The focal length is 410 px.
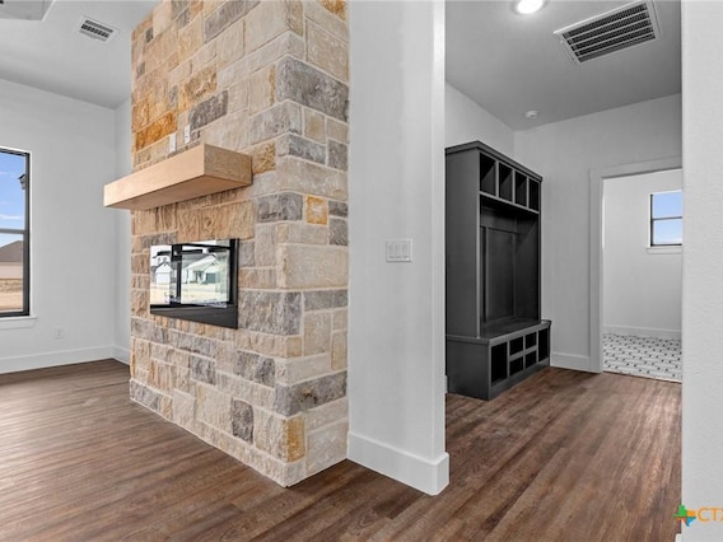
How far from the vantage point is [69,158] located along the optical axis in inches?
182

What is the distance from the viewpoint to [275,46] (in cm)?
202

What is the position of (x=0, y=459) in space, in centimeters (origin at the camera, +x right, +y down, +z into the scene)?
(-193, 101, 227)

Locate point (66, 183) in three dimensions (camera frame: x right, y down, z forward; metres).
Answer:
(-3.21, -0.95, 4.60)

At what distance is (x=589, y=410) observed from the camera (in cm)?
298

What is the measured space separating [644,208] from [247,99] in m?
6.44

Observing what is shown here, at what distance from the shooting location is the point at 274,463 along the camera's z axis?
197 cm

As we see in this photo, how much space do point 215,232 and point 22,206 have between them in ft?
11.1

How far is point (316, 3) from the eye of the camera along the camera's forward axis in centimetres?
209

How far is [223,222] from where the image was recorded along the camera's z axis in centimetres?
235

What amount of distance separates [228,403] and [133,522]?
68 centimetres

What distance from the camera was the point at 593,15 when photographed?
269 cm

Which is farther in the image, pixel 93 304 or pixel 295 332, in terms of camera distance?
pixel 93 304

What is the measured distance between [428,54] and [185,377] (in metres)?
2.30

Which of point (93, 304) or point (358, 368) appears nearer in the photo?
point (358, 368)

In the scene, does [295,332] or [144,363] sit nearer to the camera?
[295,332]

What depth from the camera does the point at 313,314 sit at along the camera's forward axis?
206 centimetres

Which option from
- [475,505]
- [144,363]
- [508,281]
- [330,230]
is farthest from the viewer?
[508,281]

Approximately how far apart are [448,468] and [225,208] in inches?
70.9

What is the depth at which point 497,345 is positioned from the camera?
11.1ft

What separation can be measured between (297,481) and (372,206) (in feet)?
4.54

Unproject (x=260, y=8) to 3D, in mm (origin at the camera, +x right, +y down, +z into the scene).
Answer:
(-511, -1332, 2107)

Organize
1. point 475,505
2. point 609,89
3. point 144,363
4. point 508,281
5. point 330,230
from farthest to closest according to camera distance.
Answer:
1. point 508,281
2. point 609,89
3. point 144,363
4. point 330,230
5. point 475,505
